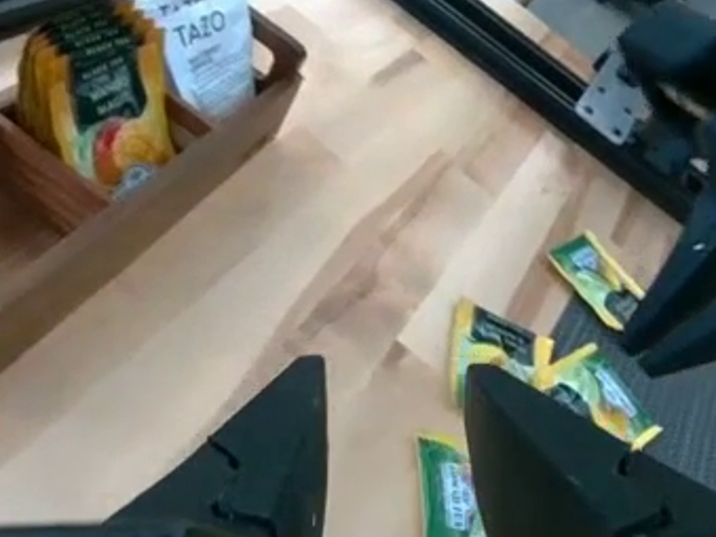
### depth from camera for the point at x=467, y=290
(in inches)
About 16.5 in.

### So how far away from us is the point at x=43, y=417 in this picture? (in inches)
Depth: 10.3 in.

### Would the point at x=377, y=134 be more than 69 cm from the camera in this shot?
no

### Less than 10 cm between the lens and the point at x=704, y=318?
no

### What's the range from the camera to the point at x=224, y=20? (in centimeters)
35.7 cm or so.

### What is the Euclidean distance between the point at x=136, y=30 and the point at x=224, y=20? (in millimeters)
Estimated: 62 mm.

